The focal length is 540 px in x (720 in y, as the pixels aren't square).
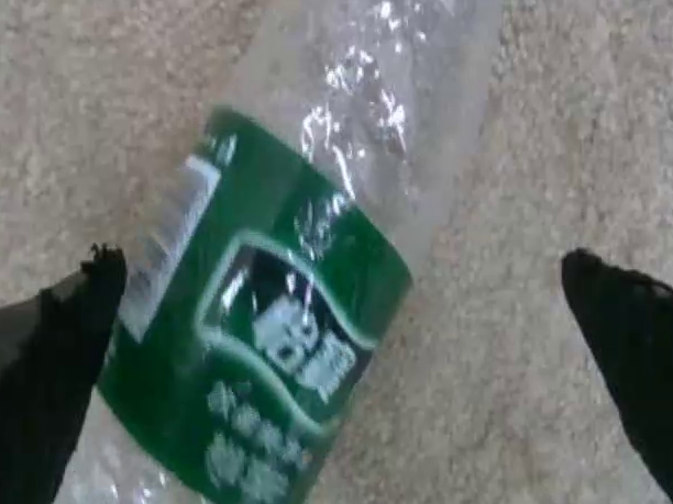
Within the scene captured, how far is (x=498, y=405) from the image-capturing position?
174mm

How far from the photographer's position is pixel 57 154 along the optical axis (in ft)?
0.508

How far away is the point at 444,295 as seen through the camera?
0.557ft

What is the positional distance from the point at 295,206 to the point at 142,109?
6.9 cm

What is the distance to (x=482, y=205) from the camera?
169 millimetres

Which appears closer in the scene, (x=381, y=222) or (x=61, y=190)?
(x=381, y=222)

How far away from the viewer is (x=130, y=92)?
156mm

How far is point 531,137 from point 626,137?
30mm

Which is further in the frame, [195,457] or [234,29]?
[234,29]

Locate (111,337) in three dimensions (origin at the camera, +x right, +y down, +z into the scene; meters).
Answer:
(-0.052, 0.015, 0.121)

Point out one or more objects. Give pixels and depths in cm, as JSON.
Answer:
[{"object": "green label", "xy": [269, 312], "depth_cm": 11.4}]

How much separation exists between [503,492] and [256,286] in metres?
0.109

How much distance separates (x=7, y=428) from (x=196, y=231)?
0.165 feet

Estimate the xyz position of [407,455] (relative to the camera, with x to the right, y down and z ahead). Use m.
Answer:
(0.022, 0.049, 0.172)

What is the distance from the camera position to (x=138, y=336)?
11.8 cm

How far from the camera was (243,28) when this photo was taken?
0.158m

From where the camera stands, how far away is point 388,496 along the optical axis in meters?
0.172

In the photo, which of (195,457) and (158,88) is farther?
(158,88)
